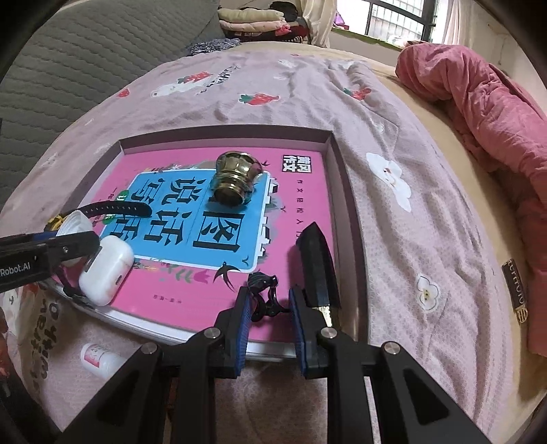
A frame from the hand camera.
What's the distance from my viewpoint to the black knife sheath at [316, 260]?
12.9 cm.

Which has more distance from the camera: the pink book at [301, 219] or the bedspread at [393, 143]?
The bedspread.

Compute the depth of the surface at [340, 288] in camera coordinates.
13.6 cm.

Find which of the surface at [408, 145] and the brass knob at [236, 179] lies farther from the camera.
The surface at [408, 145].

